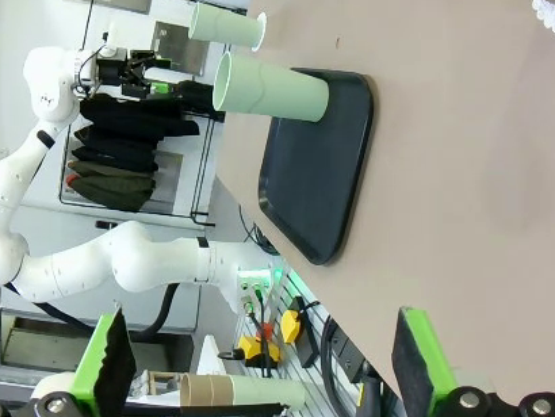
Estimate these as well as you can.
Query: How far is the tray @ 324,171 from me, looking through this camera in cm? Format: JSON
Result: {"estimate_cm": 69.6}
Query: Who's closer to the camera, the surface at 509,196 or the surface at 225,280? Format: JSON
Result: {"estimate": "surface at 509,196"}
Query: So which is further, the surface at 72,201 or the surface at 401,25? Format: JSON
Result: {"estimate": "surface at 72,201"}
